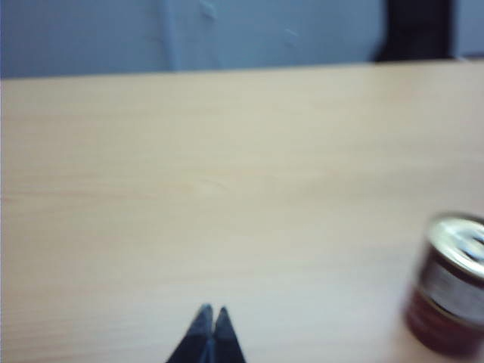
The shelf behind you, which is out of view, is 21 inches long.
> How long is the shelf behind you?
21 inches
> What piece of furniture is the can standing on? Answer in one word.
Table
> Which side of the fingers is the spot at (451,283) on, and how far over (mm)?
126 mm right.
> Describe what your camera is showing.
A blurry view of a pale wooden table with a dark red can at the right edge, a dark pointed gripper tip at the bottom, and a bluish-grey background.
> How far does the TCP still need to travel forward to reach the level of the spot at (451,283) (mm)?
Around 83 mm.
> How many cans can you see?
There is one can in view.
